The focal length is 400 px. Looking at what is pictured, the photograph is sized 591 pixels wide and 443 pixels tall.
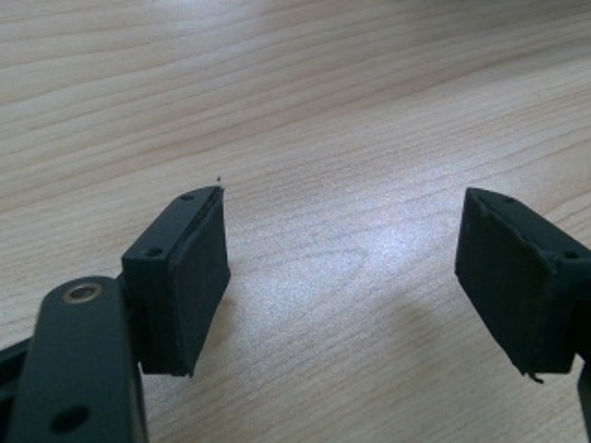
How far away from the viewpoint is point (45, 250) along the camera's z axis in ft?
0.384

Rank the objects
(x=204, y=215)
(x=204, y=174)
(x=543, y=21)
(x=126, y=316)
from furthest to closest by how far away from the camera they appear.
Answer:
1. (x=543, y=21)
2. (x=204, y=174)
3. (x=204, y=215)
4. (x=126, y=316)

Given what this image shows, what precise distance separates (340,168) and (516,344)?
0.078 meters

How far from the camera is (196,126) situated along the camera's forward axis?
0.142 meters

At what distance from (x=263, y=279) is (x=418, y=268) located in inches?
1.85

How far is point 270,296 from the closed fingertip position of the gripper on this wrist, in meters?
0.032

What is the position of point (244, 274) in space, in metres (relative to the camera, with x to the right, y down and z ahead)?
(-0.014, 0.015, 0.117)

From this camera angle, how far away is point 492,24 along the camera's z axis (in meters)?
0.182

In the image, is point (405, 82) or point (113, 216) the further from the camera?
point (405, 82)

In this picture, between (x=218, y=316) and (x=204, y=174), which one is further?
(x=204, y=174)

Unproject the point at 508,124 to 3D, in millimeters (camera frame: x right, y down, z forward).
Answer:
(84, -38, 152)

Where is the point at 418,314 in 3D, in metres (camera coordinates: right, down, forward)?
(0.035, 0.027, 0.114)

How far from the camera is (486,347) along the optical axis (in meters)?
0.110

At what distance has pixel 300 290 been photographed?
0.379 ft

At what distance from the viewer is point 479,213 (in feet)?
0.302

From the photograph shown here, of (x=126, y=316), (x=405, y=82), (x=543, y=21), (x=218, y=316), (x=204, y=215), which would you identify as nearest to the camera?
(x=126, y=316)

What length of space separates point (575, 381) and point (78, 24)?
21.1cm

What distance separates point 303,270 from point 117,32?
12.3 cm

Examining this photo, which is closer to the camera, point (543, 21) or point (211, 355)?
point (211, 355)

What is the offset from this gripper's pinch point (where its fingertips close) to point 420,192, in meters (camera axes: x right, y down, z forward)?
(0.032, -0.005, 0.027)

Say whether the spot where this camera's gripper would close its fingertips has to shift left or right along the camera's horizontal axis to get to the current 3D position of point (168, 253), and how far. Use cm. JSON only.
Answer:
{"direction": "left", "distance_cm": 3.3}

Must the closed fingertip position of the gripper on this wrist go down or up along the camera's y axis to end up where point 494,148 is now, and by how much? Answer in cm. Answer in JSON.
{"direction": "up", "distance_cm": 2.3}

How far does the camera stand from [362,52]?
0.166 m

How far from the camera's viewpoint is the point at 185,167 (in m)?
0.134

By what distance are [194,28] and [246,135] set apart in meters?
0.060

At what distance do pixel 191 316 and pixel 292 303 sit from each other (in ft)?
0.135

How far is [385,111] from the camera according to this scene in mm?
151
